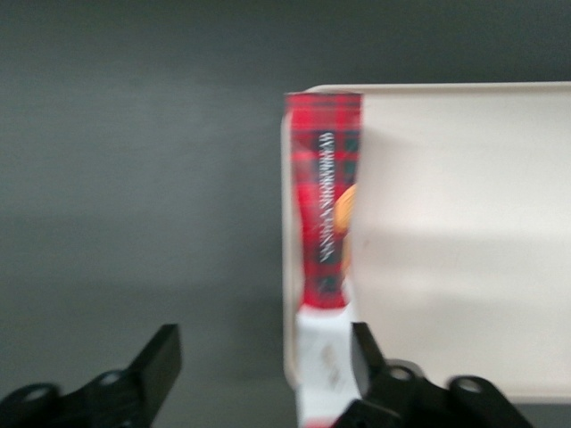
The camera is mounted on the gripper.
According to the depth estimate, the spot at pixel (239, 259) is 29 cm from the camera.
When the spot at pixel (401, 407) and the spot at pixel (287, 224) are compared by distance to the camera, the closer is the spot at pixel (401, 407).
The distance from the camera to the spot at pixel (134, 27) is 27 cm.
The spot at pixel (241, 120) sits 28 cm from the camera.
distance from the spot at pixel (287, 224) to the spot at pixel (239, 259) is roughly 5 cm
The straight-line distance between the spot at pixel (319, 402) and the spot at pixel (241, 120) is 23 cm.
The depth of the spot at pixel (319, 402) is 26 cm.
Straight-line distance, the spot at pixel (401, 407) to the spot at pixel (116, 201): 27 cm.
